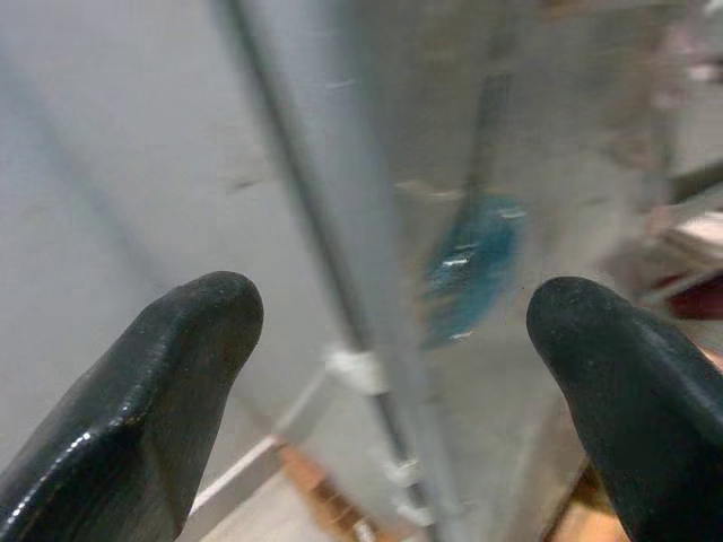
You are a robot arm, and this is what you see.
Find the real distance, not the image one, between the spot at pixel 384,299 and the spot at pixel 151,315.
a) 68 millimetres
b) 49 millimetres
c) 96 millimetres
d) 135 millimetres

d)

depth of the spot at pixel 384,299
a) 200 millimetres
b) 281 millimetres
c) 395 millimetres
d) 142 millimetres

a)

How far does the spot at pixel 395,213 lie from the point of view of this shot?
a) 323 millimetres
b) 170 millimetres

b)

